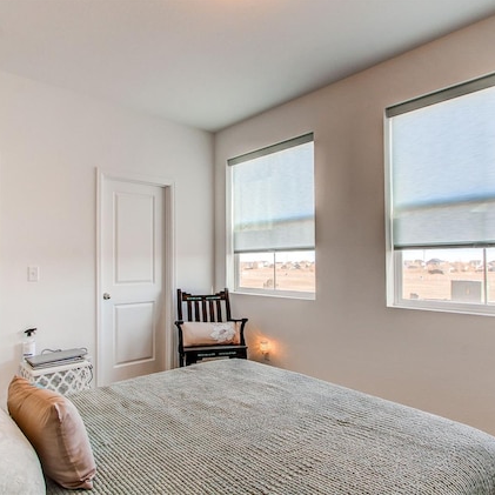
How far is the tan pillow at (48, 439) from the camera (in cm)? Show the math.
Edge pixels: (22, 377), (89, 489)
Physical size: about 36.4 cm
Size in the image = sqrt((89 - 22)^2 + (489 - 377)^2) = 131 px
Focal length: about 370 px
Depth = focal length * physical size / size in the image = 370 * 36.4 / 131 = 102.8 cm
